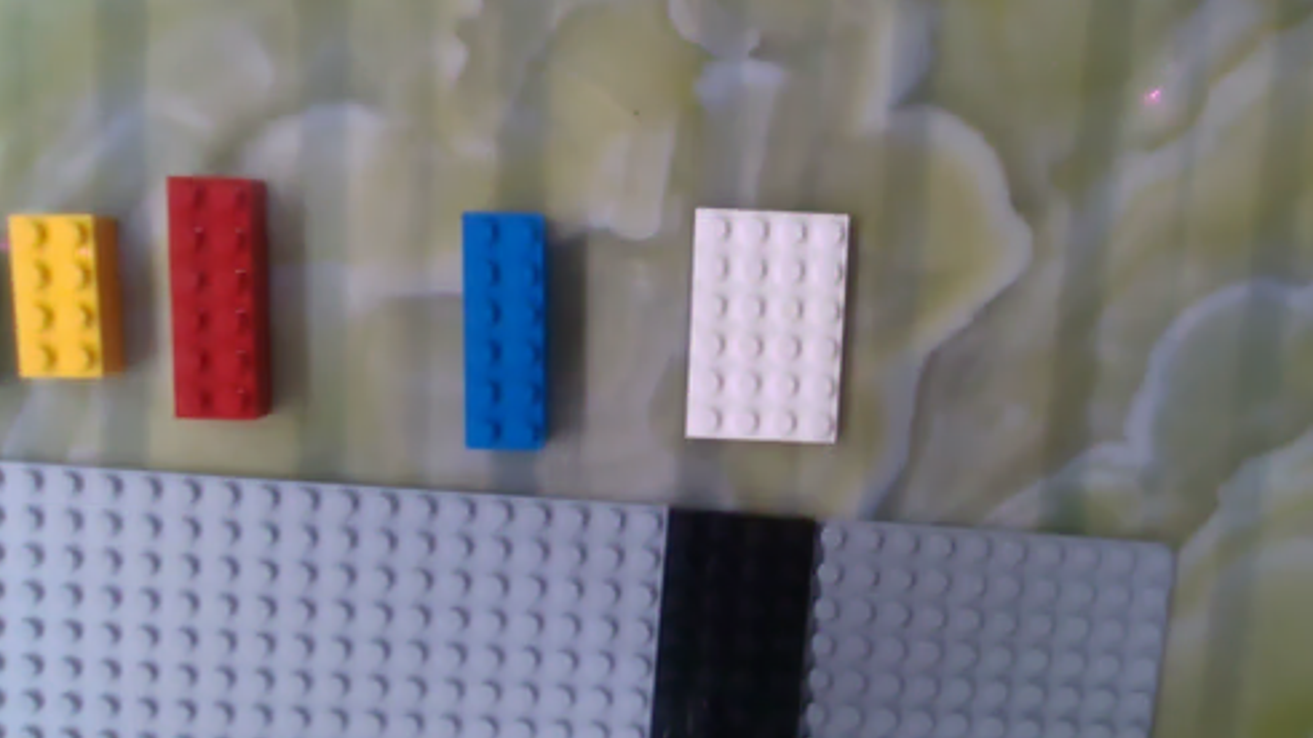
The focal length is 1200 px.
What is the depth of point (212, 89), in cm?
24.3
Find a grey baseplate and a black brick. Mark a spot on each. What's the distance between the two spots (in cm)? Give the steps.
Grey baseplate: at (233, 664), depth ≈ 26.0 cm
Black brick: at (739, 621), depth ≈ 26.3 cm
Difference in the image plane ≈ 10.9 cm
Depth difference = 26.3 - 26.0 = 0.3 cm
Straight-line distance = √(difference in the image plane² + depth difference²) = √(10.9² + 0.3²) = 10.9 cm
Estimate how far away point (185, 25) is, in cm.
24.1
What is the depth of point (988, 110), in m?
0.253
